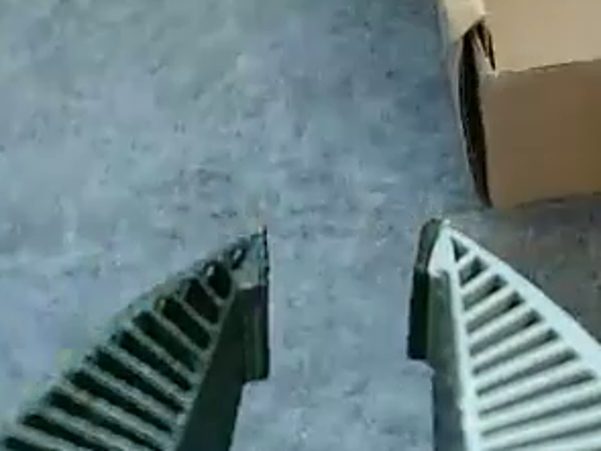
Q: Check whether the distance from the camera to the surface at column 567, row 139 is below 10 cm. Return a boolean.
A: false
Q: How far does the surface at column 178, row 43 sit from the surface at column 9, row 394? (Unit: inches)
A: I'd say 3.5 in.
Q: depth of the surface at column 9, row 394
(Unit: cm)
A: Maybe 19.3 cm.
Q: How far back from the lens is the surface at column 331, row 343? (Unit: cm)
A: Roughly 18.7 cm.
